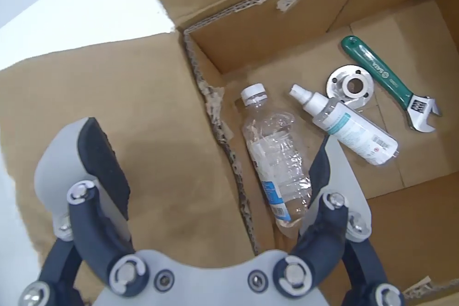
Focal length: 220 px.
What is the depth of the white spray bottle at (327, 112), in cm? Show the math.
Actual span ≈ 13.6 cm
Edges: (292, 87), (391, 157)
Span in the image = sqrt((391 - 292)^2 + (157 - 87)^2) = 121 px
Distance from the camera = focal length * actual span / span in the image = 220 * 13.6 / 121 = 24.7 cm
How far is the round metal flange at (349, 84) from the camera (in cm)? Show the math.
Actual span ≈ 5.7 cm
Edges: (330, 75), (372, 95)
Span in the image = sqrt((372 - 330)^2 + (95 - 75)^2) = 47 px
Distance from the camera = focal length * actual span / span in the image = 220 * 5.7 / 47 = 26.7 cm
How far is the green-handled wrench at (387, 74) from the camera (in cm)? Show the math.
Actual span ≈ 13.1 cm
Edges: (355, 37), (427, 118)
Span in the image = sqrt((427 - 355)^2 + (118 - 37)^2) = 108 px
Distance from the camera = focal length * actual span / span in the image = 220 * 13.1 / 108 = 26.7 cm
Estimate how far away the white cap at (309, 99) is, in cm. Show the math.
Actual span ≈ 4.4 cm
Edges: (291, 87), (323, 108)
Span in the image = sqrt((323 - 291)^2 + (108 - 87)^2) = 38 px
Distance from the camera = focal length * actual span / span in the image = 220 * 4.4 / 38 = 25.5 cm
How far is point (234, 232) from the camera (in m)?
0.145
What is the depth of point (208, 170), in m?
0.149
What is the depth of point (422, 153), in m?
0.261
